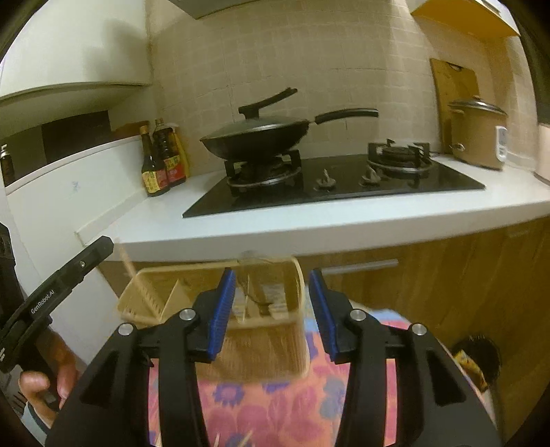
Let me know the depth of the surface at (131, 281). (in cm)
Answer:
Close to 19.4 cm.
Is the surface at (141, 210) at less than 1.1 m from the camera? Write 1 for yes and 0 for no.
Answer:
1
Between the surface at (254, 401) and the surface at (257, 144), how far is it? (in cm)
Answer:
About 49.5 cm, straight-line.
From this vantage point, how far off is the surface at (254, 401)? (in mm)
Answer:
It's about 186 mm away.
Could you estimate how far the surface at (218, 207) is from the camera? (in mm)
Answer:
It's 443 mm away.
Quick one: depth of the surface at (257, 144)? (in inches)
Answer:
Around 18.9 in.
